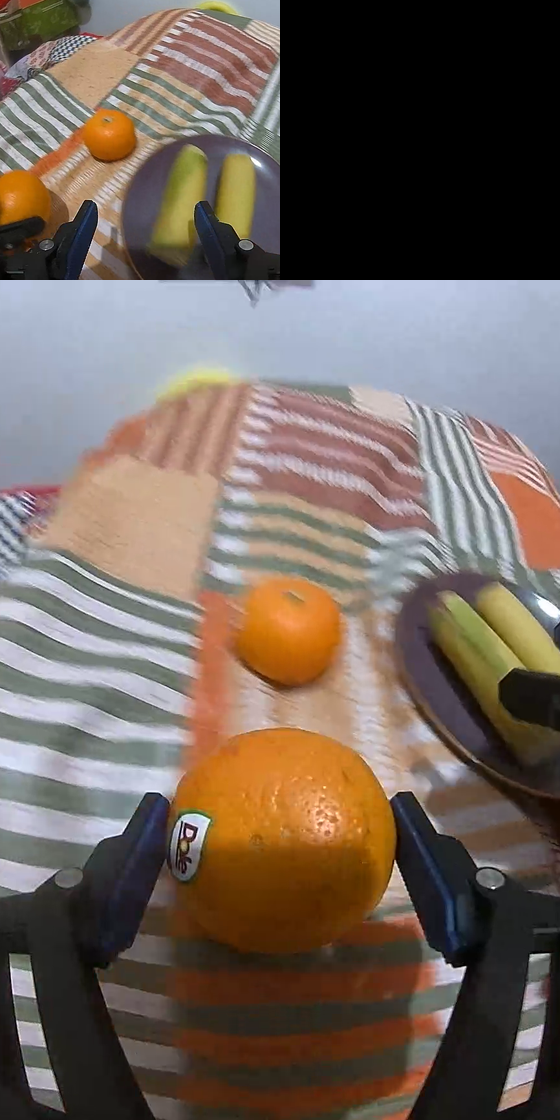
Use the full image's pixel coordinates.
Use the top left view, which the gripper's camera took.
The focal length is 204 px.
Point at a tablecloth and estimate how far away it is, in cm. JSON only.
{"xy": [216, 70], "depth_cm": 28.5}
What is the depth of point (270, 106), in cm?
26.8
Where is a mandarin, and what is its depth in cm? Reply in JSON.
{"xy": [109, 133], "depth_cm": 22.6}
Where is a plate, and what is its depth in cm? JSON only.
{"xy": [278, 201], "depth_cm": 18.0}
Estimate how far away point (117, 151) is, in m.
0.23
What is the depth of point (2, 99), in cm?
24.6
